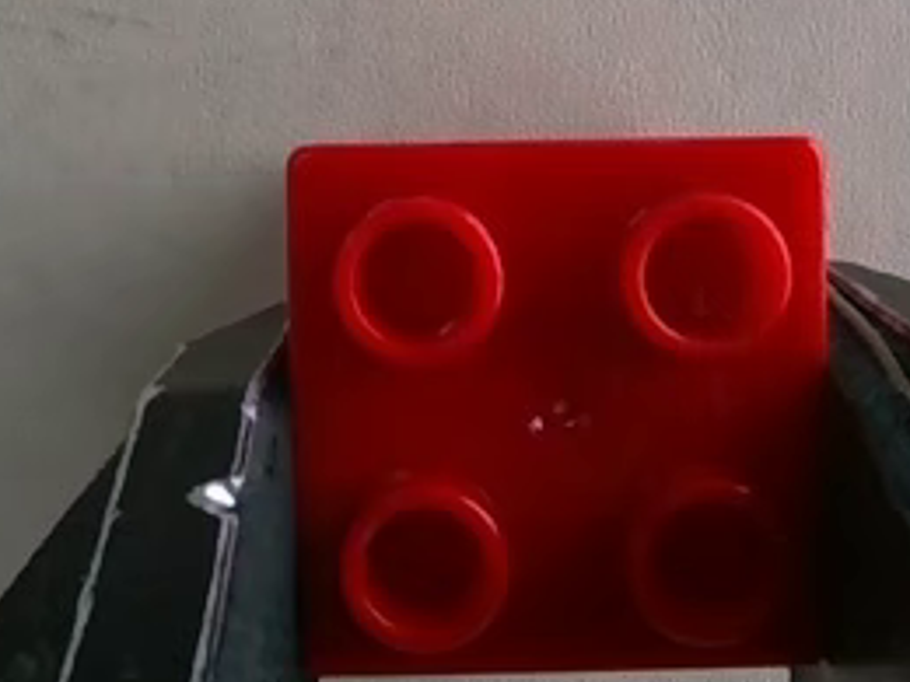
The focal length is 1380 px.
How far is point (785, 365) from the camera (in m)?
0.081
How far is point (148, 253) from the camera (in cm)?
10.8
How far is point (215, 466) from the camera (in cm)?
7.2
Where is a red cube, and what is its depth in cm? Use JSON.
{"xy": [558, 403], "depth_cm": 8.1}
